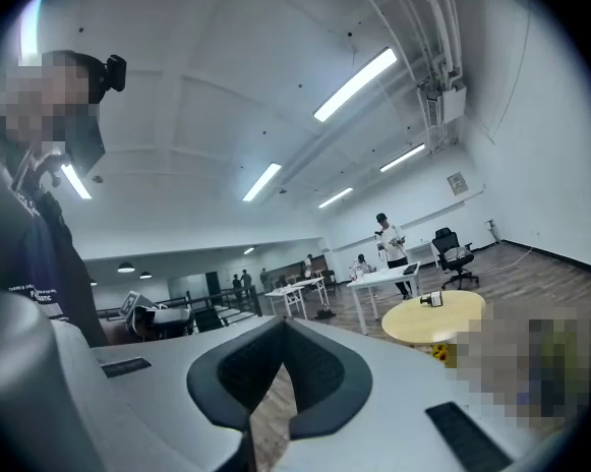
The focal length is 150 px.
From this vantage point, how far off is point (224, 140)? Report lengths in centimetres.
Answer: 271.1 cm
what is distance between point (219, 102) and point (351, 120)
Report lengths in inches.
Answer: 100.0 in
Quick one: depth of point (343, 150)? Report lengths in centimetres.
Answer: 369.6 cm
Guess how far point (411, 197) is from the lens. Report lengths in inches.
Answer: 176.7 in
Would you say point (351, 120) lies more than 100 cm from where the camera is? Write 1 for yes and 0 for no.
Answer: 1
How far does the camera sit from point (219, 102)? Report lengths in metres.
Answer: 1.925 m
